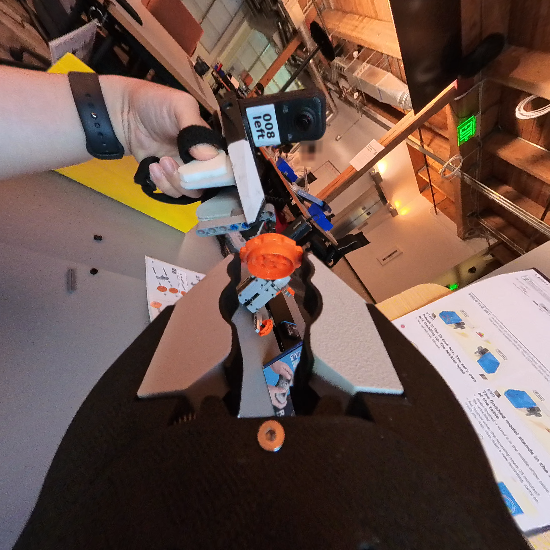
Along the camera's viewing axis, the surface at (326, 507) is 4 centimeters out.
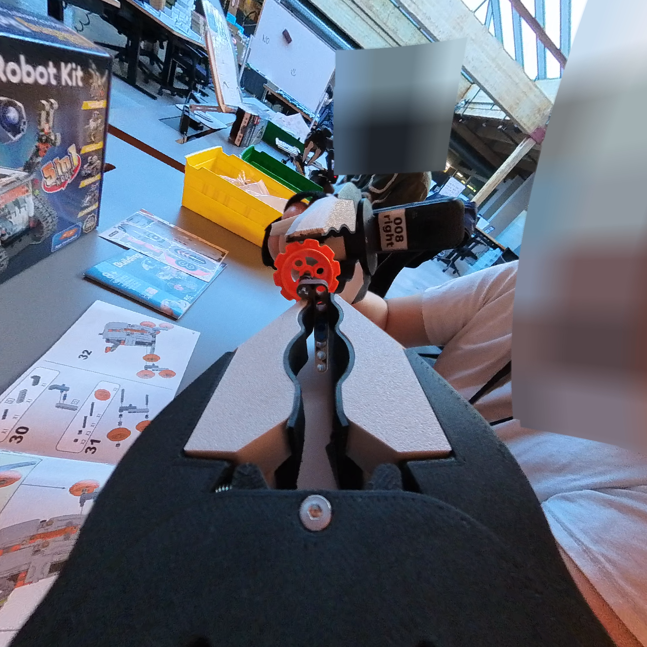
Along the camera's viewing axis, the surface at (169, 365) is 32 centimeters out.
